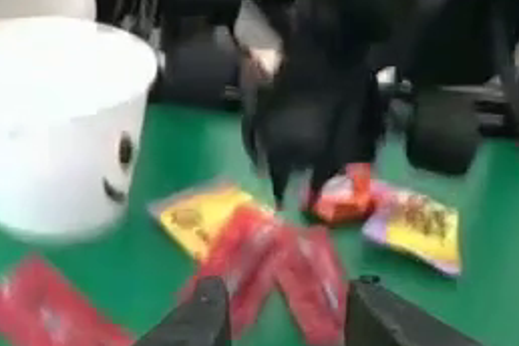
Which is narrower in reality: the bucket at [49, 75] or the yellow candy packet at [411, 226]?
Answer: the yellow candy packet
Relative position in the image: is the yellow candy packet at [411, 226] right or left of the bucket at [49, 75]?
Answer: right
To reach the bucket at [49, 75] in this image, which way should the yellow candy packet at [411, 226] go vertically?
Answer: up
